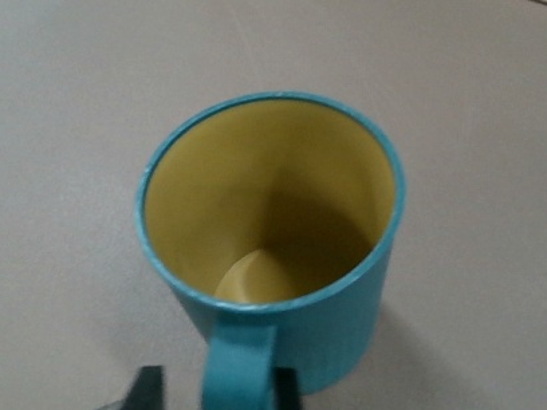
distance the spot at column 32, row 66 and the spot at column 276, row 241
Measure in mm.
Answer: ~245mm
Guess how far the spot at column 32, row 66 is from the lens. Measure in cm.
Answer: ~37.0cm
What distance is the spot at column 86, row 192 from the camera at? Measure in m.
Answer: ~0.293m
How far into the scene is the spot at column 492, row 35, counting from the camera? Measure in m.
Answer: ~0.339m
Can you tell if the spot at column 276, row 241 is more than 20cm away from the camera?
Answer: yes
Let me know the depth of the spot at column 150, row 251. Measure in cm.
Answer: ~15.0cm
